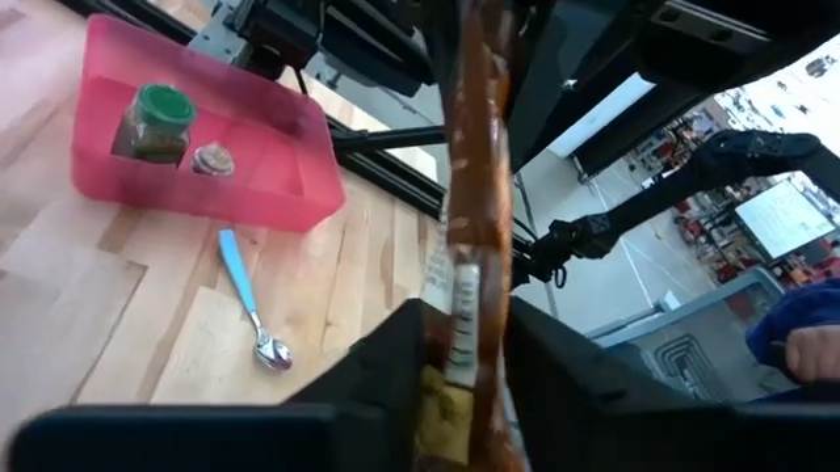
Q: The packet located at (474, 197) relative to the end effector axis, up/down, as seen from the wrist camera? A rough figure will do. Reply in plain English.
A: Go 3 cm up.
